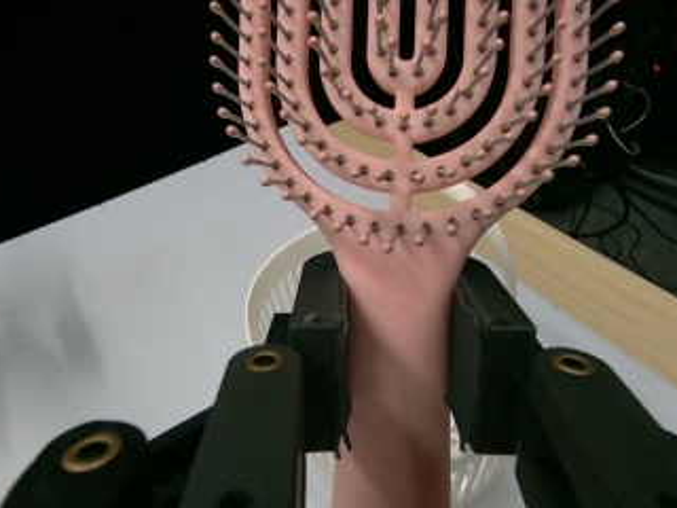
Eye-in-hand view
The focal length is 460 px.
larger camera distance the basket at pixel column 269, row 291 or the pink hairbrush at pixel column 396, row 318 ... The basket.
camera range to pixel column 631, row 178 ... 141 centimeters.
larger camera distance pixel column 491, row 339 or pixel column 549, row 221 ... Pixel column 549, row 221.
pixel column 637, row 231 camera distance ... 127 centimeters.
pixel column 240, row 208 distance to camera ... 49 centimeters.
direct distance the pink hairbrush at pixel column 396, row 318–the basket at pixel column 269, row 291 ... 20 centimeters.
pixel column 669, row 28 depth value ... 123 centimeters.
